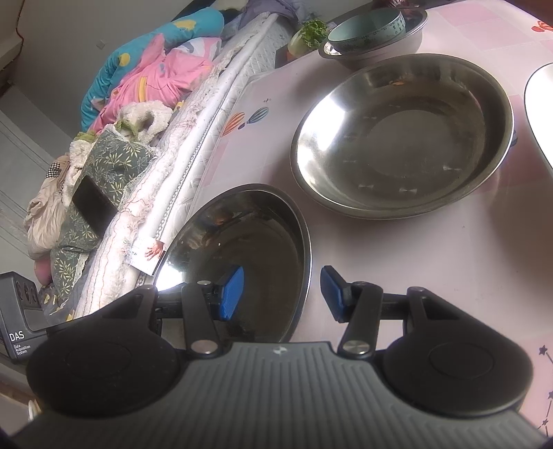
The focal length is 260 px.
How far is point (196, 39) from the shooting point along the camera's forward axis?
3.004 feet

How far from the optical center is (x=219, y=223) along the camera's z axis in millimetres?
237

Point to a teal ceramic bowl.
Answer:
(366,27)

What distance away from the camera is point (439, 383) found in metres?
0.037

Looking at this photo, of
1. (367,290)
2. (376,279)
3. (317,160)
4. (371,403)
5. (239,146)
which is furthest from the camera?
(239,146)

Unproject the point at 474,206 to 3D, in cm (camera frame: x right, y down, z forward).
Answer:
(13.1, -0.4, 13.8)

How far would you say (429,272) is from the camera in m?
0.139

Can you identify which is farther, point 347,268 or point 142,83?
point 142,83

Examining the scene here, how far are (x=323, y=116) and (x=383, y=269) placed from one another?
0.545 ft

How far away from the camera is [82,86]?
1.970m

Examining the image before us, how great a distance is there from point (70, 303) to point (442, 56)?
72.5 centimetres

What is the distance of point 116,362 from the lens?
0.140ft

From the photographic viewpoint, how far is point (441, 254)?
13.9 centimetres

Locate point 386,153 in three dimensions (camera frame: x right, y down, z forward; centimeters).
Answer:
(9.3, -5.0, 20.8)

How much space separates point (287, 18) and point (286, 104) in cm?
125.8

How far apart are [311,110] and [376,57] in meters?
0.110

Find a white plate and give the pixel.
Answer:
(539, 114)

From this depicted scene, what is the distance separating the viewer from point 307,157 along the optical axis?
227 mm

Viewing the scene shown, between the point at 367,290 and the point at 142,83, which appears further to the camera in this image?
the point at 142,83
